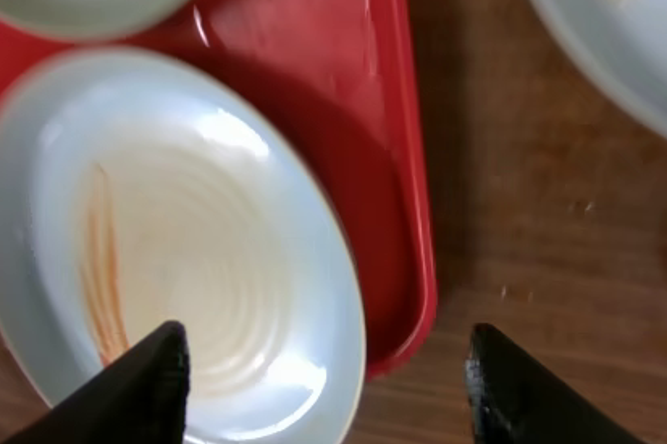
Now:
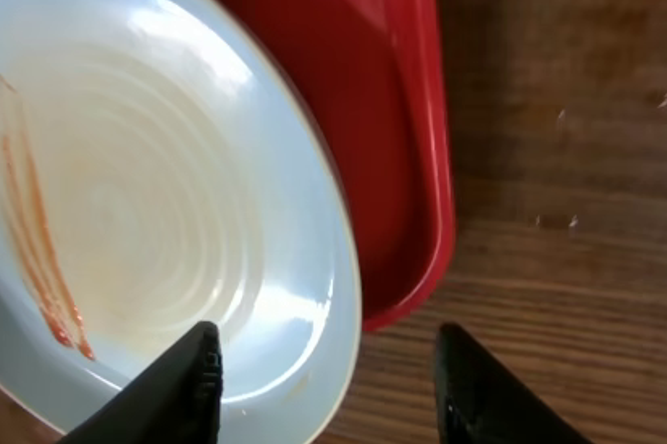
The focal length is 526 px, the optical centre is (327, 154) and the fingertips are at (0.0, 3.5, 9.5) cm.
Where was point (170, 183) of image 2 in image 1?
[220, 252]
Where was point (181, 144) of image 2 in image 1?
[232, 222]
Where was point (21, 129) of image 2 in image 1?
[107, 204]
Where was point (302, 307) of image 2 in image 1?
[317, 356]
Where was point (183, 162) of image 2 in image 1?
[232, 236]
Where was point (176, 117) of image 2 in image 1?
[230, 201]
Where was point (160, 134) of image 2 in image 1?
[216, 214]
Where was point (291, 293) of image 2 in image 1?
[310, 343]
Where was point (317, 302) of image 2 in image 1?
[328, 352]
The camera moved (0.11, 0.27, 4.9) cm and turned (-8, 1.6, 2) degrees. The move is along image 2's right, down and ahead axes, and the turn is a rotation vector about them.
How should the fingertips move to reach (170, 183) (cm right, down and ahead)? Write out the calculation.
Match in image 1: (220, 252)
Lens distortion: small
With the camera's turn undone = (220, 252) rotated by (8, -1.6, -2) degrees = (209, 182)
Disparity in x = 209 − 170 = 39 px
Pixels from centre = 209 − 327 = -118 px
Depth = (focal length × move right − pixels from centre × move ahead) ÷ disparity = (526 × 0.11 − (-118) × 4.9) ÷ 39 = (57.86 − (-578.2)) ÷ 39 = 636.06 ÷ 39 = 16.3 cm
Right of the camera = (x − centre x) × depth ÷ focal length = (170 − 327) × 16.3 ÷ 526 = -4.9 cm
Down from the camera = (y − centre y) × depth ÷ focal length = (183 − 154) × 16.3 ÷ 526 = 0.9 cm
From the fingertips = (right, down, depth) − fingertips = (-4.9, 0.9, 16.3) − (0.0, 3.5, 9.5) = (-4.9, -2.6, 6.8) cm
Is that point where the fingertips would close? no
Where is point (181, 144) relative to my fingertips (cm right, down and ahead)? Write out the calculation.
Match in image 1: (232, 222)
Lens distortion: small
With the camera's turn undone = (232, 222) rotated by (8, -1.6, -2) degrees = (219, 152)
Disparity in x = 219 − 181 = 38 px
Pixels from centre = 219 − 327 = -108 px
Depth = (focal length × move right − pixels from centre × move ahead) ÷ disparity = (526 × 0.11 − (-108) × 4.9) ÷ 38 = (57.86 − (-529.2)) ÷ 38 = 587.06 ÷ 38 = 15.4 cm
Right of the camera = (x − centre x) × depth ÷ focal length = (181 − 327) × 15.4 ÷ 526 = -4.3 cm
Down from the camera = (y − centre y) × depth ÷ focal length = (144 − 154) × 15.4 ÷ 526 = -0.3 cm
From the fingertips = (right, down, depth) − fingertips = (-4.3, -0.3, 15.4) − (0.0, 3.5, 9.5) = (-4.3, -3.8, 5.9) cm
Is that point where the fingertips would close? no
